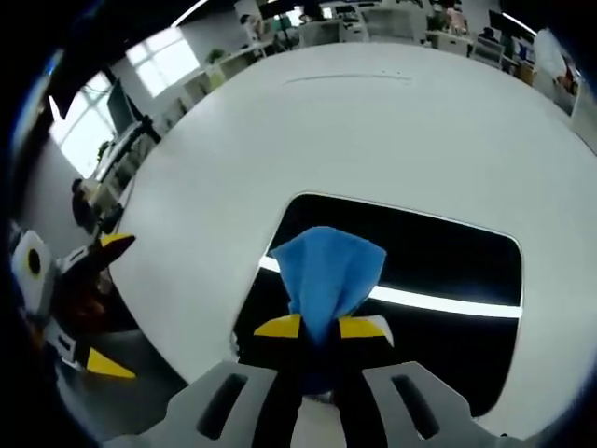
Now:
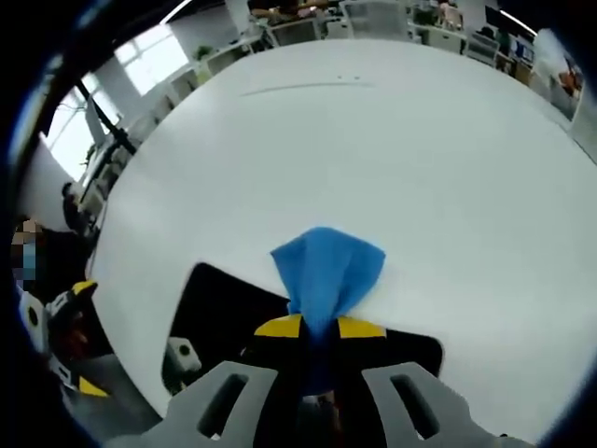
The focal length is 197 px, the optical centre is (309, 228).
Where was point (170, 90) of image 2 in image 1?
[182, 92]
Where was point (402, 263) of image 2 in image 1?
[474, 190]
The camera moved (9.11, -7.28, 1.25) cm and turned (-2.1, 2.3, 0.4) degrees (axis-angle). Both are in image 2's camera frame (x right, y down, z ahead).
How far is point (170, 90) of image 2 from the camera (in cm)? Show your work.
Match in image 1: (182, 92)
Lens distortion: too large to triangulate
Depth ~ 253.1 cm
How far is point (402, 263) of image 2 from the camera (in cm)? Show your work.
Match in image 1: (474, 190)
Lens distortion: too large to triangulate
Depth ~ 13.9 cm
